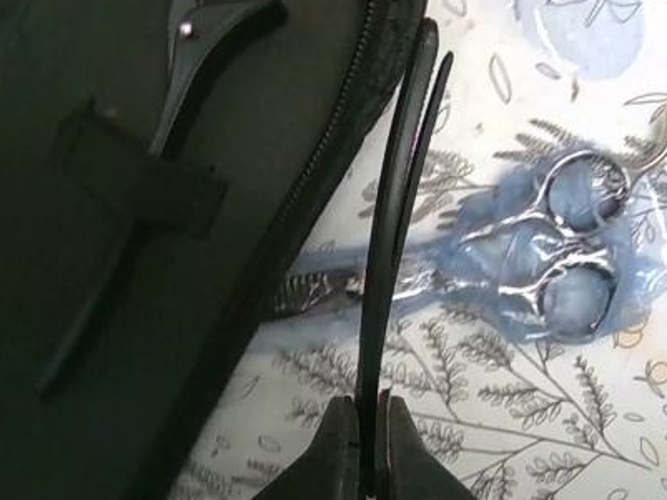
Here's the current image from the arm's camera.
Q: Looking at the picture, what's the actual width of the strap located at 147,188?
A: Maybe 1.6 centimeters.
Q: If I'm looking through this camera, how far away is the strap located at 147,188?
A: 16.3 centimeters or so.
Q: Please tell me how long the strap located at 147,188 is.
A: I make the strap located at 147,188 about 4.4 centimeters.
